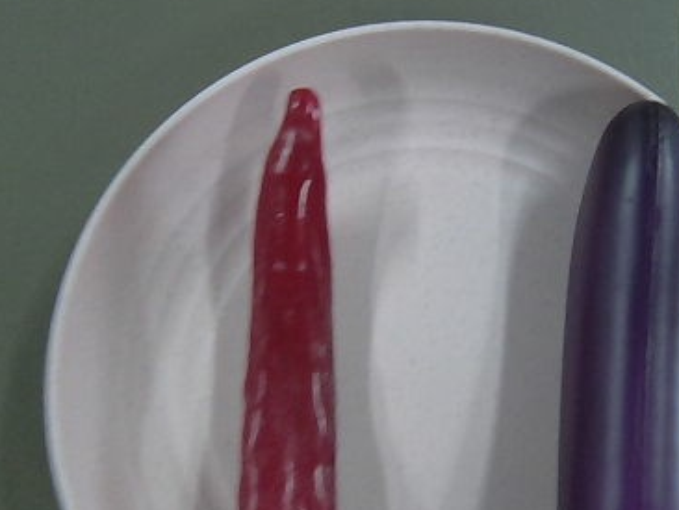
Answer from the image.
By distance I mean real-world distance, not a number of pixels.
Distance between the spot at (x=288, y=25) and the spot at (x=436, y=345) please
~12.0 cm
Along the viewing direction, how far away is the spot at (x=180, y=416)?
~26.5 cm
From the camera, how far is the spot at (x=436, y=345)?
~27.3 cm
Does the spot at (x=127, y=188) appear deeper in the image than the spot at (x=288, y=25)?
no
Estimate the camera's range to the spot at (x=527, y=91).
~28.1 cm
I want to know how far the spot at (x=672, y=102) is from the camera.
~29.9 cm
80 cm: is the spot at (x=381, y=8) farther than that from the camera?
no
What is the true 3D distance from the spot at (x=381, y=8) to the spot at (x=527, y=91)?
~6.0 cm
